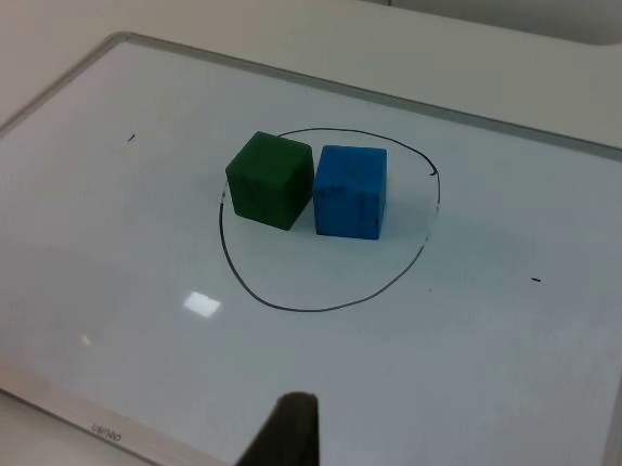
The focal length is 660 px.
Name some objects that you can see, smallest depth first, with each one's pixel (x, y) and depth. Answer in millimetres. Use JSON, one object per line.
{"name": "blue cube", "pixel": [349, 185], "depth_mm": 472}
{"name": "green cube", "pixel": [271, 179], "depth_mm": 485}

